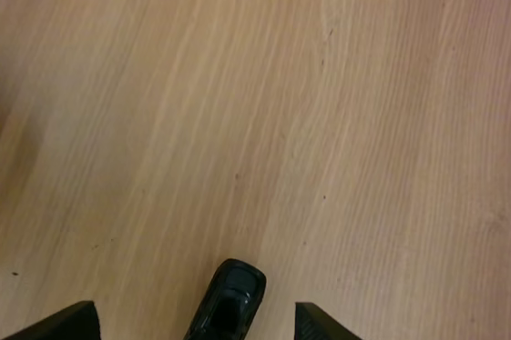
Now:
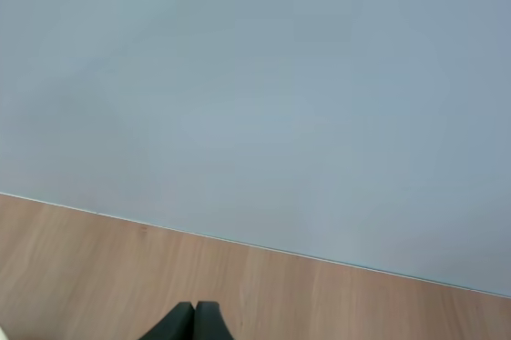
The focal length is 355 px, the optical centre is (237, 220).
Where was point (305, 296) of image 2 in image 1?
[429, 33]
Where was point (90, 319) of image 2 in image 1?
[59, 30]
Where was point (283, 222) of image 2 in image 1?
out of view
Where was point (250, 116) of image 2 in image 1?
out of view
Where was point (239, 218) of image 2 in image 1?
out of view
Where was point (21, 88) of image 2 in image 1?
out of view
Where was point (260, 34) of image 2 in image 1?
out of view
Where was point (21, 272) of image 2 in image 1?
out of view
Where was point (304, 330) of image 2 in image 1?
[423, 85]
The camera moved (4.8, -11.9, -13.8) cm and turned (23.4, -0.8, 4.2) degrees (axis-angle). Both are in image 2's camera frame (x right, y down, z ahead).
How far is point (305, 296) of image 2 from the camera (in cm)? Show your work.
Same point in image 1: (429, 33)
Lens distortion: small
With the camera's turn undone = (429, 33) rotated by (-23.4, 0.8, -4.2) degrees = (404, 180)
Parallax in y = 180 - 296 = -116 px
Pixels from centre = 180 - 220 = -40 px
Depth = (focal length × move down - pixels from centre × move ahead) / parallax = (355 × (-11.9) - (-40) × (-13.8)) / (-116) = (-4224.5 - 552) / (-116) = -4776.5 / (-116) = 41.2 cm
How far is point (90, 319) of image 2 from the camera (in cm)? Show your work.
Same point in image 1: (59, 30)
Lens distortion: small
With the camera's turn undone = (59, 30) rotated by (-23.4, 0.8, -4.2) degrees = (77, 202)
Parallax in y = 202 - 319 = -117 px
Pixels from centre = 202 - 220 = -18 px
Depth = (focal length × move down - pixels from centre × move ahead) / parallax = (355 × (-11.9) - (-18) × (-13.8)) / (-117) = (-4224.5 - 248.4) / (-117) = -4472.9 / (-117) = 38.2 cm
